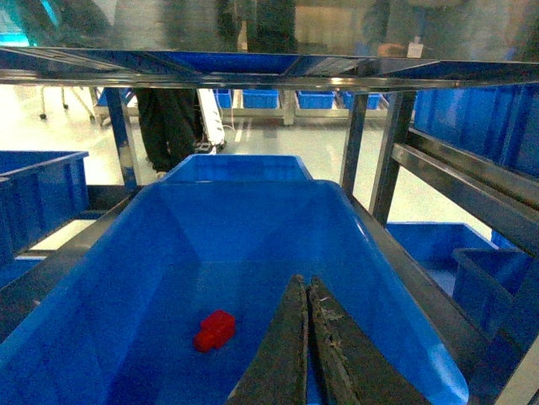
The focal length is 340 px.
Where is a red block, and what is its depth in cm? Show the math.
Position in the image: (215, 330)
Edges: (202, 321), (225, 343)
Size in the image = √((225 − 202)² + (343 − 321)²) = 32 px
True size ≈ 4.4 cm
Depth = focal length × true size / size in the image = 340 × 4.4 / 32 = 46.8 cm
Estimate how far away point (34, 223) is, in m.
0.79
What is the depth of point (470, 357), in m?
0.42
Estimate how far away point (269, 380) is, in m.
0.06
